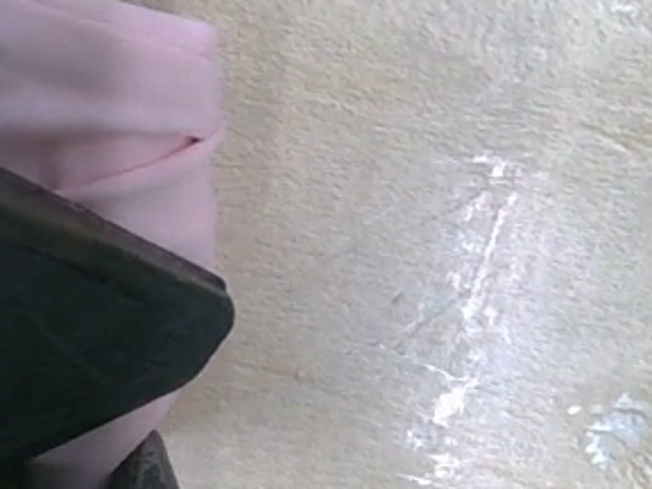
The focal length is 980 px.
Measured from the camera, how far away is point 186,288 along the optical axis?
0.109 metres

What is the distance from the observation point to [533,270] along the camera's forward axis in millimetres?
153

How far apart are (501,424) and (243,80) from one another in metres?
0.069

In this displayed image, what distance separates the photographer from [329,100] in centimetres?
14.1

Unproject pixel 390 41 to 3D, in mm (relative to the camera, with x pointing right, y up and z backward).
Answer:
(8, 28, -139)

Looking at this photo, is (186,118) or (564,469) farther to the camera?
(564,469)

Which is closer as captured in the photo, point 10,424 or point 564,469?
point 10,424

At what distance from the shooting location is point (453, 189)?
0.483 ft

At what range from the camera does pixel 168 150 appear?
116 millimetres

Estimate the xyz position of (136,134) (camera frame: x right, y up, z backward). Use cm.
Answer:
(-2.2, 1.3, -11.3)

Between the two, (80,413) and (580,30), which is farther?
(580,30)

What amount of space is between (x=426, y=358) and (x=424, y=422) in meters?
0.011

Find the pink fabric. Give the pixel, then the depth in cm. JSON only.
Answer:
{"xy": [107, 118], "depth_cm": 11.0}

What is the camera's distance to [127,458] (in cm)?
11.8

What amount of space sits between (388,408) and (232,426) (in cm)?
2.5

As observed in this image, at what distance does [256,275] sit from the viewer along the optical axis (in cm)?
14.8

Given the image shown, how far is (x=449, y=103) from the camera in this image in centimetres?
14.3

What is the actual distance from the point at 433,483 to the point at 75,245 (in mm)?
89
